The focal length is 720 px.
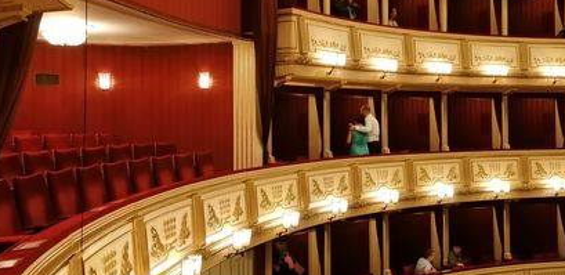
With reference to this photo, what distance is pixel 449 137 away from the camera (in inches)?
500

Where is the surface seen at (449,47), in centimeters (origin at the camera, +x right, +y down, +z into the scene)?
(262, -140, 1117)

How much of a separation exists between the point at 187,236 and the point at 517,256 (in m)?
8.90

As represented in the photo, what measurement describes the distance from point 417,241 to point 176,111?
5.15 m

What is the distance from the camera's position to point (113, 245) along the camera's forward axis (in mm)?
4023

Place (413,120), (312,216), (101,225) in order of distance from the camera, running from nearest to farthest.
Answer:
1. (101,225)
2. (312,216)
3. (413,120)

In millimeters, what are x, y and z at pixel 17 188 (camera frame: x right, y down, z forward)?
(-1572, 302, 4390)

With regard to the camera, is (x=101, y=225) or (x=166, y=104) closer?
(x=101, y=225)

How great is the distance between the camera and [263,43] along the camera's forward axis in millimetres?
8134

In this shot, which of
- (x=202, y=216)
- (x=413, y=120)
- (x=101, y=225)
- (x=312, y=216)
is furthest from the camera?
(x=413, y=120)

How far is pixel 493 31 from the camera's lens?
41.4 feet

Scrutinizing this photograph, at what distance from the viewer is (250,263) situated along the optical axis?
8674 mm

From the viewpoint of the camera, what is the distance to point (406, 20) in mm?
12335

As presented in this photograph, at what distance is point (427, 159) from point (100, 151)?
592 centimetres

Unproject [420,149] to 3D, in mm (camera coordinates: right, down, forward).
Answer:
(2312, 209, 12020)

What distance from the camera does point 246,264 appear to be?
8558 mm

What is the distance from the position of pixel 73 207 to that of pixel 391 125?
797 cm

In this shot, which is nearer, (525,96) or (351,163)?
(351,163)

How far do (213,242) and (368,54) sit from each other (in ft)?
15.6

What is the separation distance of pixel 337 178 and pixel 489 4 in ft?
18.0

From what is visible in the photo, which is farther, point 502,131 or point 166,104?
point 502,131

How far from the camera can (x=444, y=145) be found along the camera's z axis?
1186cm

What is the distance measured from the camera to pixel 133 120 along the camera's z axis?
8661 mm
